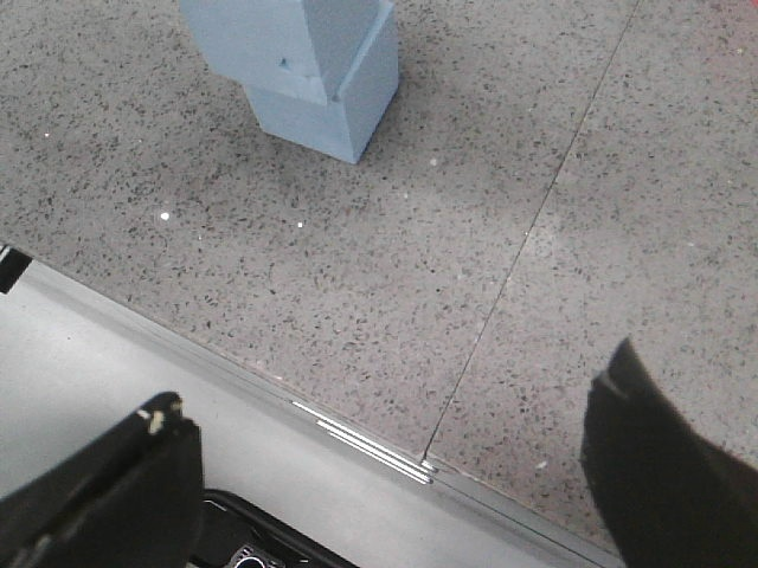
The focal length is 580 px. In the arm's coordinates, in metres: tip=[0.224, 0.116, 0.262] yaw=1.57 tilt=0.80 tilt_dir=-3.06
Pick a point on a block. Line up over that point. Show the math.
Block: pixel (338, 129)
Where the gripper would land: (436, 533)
Offset right in the image ≈ -0.031 m
Offset up in the image ≈ 0.168 m
Image right, in the arm's axes = (cos(yaw), sin(yaw)) = (cos(1.57), sin(1.57)) = (0.001, 1.000)
Image up, in the arm's axes = (-sin(yaw), cos(yaw)) = (-1.000, 0.001)
Move = offset right × image right + offset up × image up = -0.031 × (0.001, 1.000) + 0.168 × (-1.000, 0.001) = (-0.168, -0.031) m
Target = tip + move = (0.224, 0.116) + (-0.168, -0.031) = (0.056, 0.085) m
Length of the move = √((-0.168)² + (-0.031)²) = 0.171 m
Lined up before moving (within 0.02 m)? 0.171 ≥ 0.02, so no
